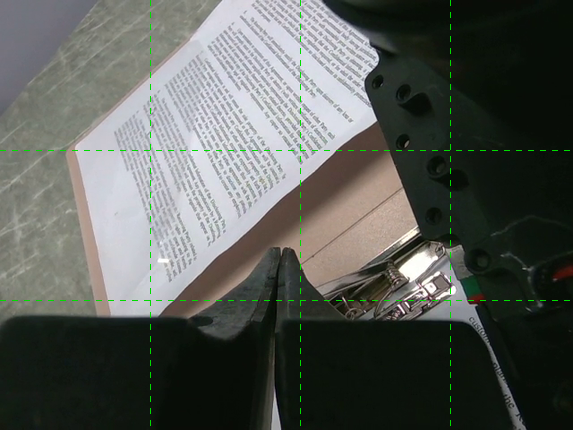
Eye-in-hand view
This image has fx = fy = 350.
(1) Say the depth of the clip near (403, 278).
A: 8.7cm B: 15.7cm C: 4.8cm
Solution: B
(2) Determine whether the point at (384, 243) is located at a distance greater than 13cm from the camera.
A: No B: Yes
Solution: B
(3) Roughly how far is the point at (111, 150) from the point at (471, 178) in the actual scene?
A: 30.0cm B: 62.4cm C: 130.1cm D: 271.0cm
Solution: A
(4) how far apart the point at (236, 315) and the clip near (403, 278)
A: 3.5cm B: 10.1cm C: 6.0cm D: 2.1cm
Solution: B
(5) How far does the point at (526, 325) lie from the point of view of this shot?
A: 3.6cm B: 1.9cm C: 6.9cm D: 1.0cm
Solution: C
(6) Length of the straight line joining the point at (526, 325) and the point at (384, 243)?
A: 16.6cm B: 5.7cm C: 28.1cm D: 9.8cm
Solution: D
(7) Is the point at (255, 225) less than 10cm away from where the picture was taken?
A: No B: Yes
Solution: A
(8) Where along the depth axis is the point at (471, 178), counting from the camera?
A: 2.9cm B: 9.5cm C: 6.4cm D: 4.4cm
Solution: C
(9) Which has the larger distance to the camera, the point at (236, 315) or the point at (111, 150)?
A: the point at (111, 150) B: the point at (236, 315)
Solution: A
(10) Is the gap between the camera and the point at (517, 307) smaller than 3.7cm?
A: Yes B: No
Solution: B
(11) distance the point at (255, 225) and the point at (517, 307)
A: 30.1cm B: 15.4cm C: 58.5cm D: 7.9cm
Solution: B
